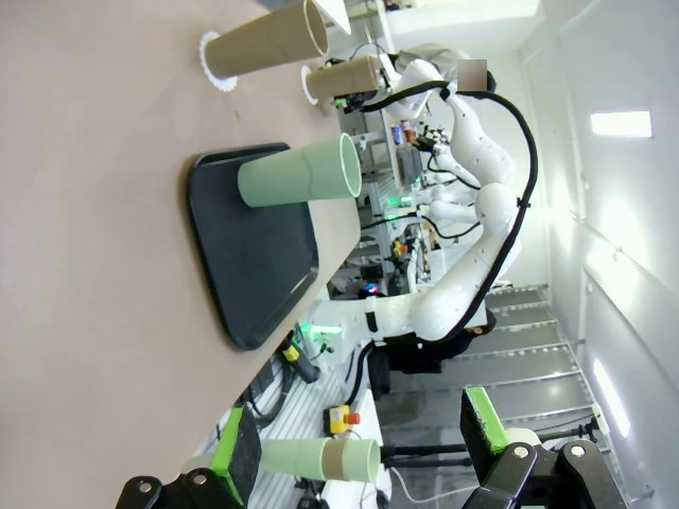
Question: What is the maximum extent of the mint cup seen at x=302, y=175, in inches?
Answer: 6.8

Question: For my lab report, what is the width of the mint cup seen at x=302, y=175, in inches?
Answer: 2.8

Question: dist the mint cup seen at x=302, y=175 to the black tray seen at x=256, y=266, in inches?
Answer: 6.0

